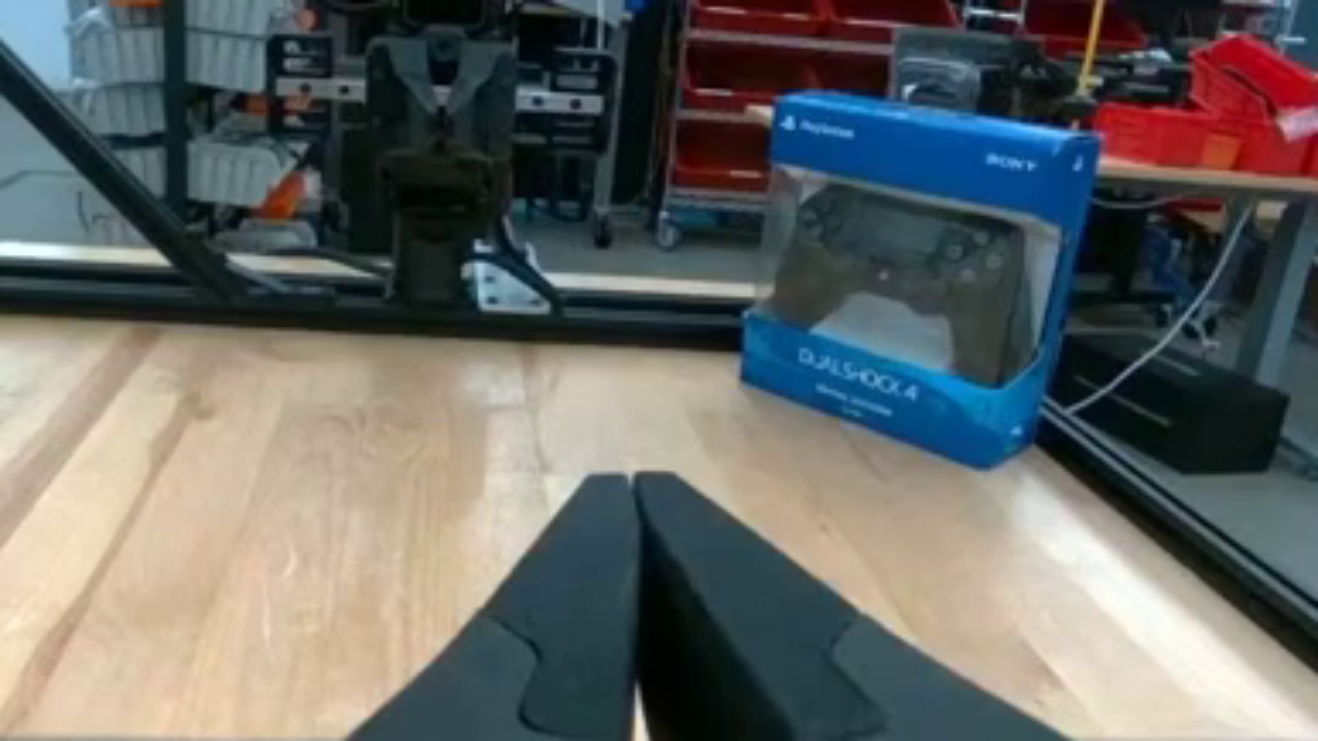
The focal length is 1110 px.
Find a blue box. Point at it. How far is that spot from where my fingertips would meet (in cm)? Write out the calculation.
Where the fingertips would meet: at (627, 512), depth ≈ 10.9 cm
Blue box: at (927, 223), depth ≈ 59.3 cm
Forward = object depth - fingertip depth = 59.3 - 10.9 = 48.4 cm
Right of the fingertips ≈ 20.7 cm
Down from the fingertips ≈ -7.2 cm
Distance = sqrt(forward^2 + right^2 + down^2) = sqrt(48.4^2 + 20.7^2 + (-7.2)^2) = 53.1 cm
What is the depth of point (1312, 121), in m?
2.23
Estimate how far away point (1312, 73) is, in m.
2.26
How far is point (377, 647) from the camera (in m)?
0.40
